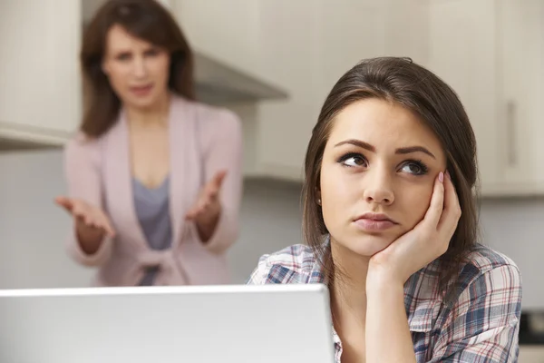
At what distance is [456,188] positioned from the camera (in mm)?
1054

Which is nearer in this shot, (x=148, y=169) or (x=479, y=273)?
(x=479, y=273)

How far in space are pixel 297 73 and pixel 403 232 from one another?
178cm

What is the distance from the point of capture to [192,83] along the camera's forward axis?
2469mm

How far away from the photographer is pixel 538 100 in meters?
2.77

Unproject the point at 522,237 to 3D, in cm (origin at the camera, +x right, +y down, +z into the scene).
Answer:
(108, 24, 302)

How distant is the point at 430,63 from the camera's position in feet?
8.98

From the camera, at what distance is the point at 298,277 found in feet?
3.78

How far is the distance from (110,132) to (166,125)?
0.19 metres

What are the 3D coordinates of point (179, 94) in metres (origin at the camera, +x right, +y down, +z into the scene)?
(-0.32, -0.30, 2.44)

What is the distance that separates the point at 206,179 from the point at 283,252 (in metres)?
1.23

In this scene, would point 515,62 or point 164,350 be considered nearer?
point 164,350

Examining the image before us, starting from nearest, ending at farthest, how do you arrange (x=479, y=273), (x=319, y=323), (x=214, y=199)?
(x=319, y=323) < (x=479, y=273) < (x=214, y=199)

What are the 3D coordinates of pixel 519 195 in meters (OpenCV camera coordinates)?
(1.03, 0.06, 2.94)

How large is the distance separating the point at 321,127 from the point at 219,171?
1.34 metres

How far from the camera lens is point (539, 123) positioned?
279cm

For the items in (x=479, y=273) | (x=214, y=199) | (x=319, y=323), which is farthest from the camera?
(x=214, y=199)

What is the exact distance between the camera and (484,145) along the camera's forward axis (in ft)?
9.27

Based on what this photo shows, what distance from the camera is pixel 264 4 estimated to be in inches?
107

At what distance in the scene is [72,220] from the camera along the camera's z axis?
2676 millimetres

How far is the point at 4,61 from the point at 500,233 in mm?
2108

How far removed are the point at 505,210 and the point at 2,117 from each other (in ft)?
6.81

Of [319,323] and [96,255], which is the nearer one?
[319,323]
